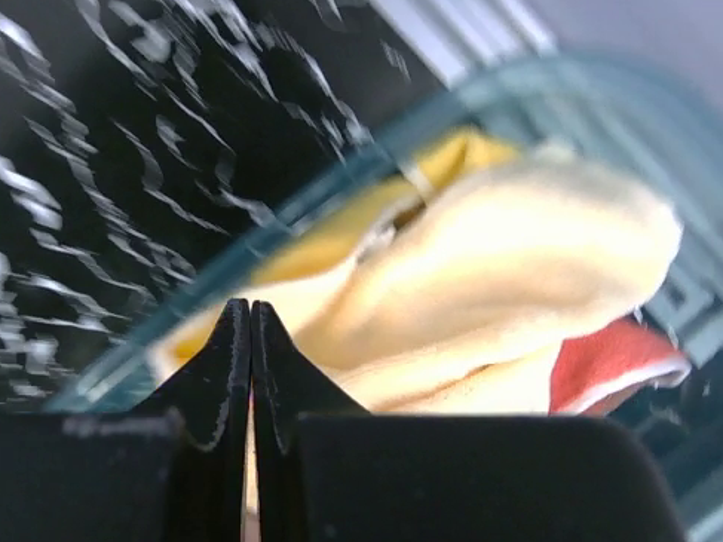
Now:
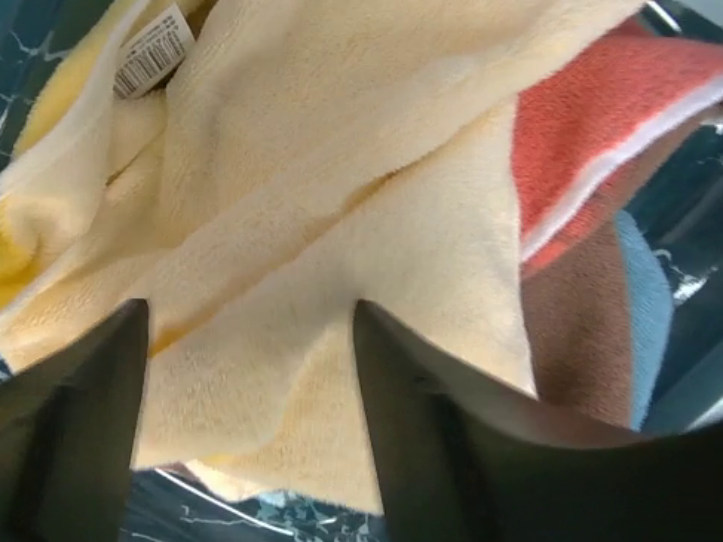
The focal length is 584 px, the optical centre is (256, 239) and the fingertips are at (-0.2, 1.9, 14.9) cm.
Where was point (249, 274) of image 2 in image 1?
[399, 399]
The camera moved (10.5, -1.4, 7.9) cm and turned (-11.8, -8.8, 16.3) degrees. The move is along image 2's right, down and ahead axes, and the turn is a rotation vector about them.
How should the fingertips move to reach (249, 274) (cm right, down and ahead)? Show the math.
In image 1: (399, 399)
Lens distortion: small
Corrected for the turn = (399, 399) rotated by (11.8, 8.8, -16.3) degrees = (516, 221)
Parallax in x = 516 - 249 = 267 px
Pixels from centre = 516 - 256 = 260 px
Depth = (focal length * move right - pixels from centre * move ahead) / parallax = (584 * 10.5 - 260 * 7.9) / 267 = (6132 - 2054) / 267 = 4078 / 267 = 15.3 cm
Right of the camera = (x - centre x) * depth / focal length = (249 - 256) * 15.3 / 584 = -0.2 cm
Down from the camera = (y - centre y) * depth / focal length = (274 - 239) * 15.3 / 584 = 0.9 cm
Offset = (right, down, depth) - fingertips = (-0.2, 0.9, 15.3) - (-0.2, 1.9, 14.9) = (0.0, -1.0, 0.4) cm
Between the fingers? maybe
